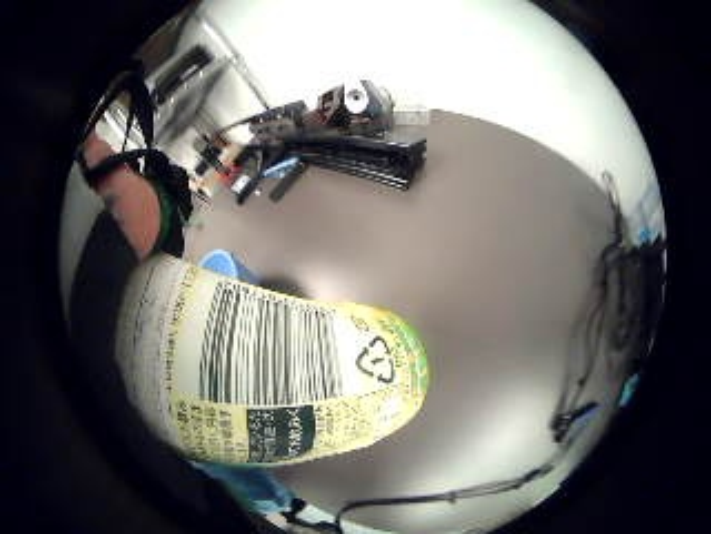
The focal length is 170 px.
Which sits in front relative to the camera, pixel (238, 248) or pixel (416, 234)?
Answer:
Closer: pixel (416, 234)
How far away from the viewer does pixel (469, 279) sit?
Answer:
The camera is 150 mm from pixel (469, 279).
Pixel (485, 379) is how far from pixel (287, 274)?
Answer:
About 259 mm apart.
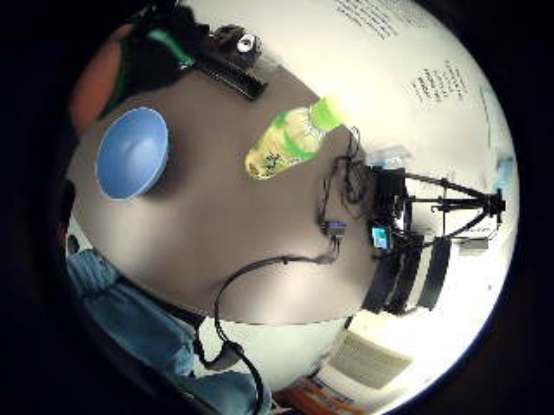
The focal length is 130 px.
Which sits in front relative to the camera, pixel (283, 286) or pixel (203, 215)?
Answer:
Closer: pixel (203, 215)
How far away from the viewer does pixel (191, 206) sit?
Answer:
The camera is 215 mm from pixel (191, 206).
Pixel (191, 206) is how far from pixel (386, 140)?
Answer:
About 661 mm apart.
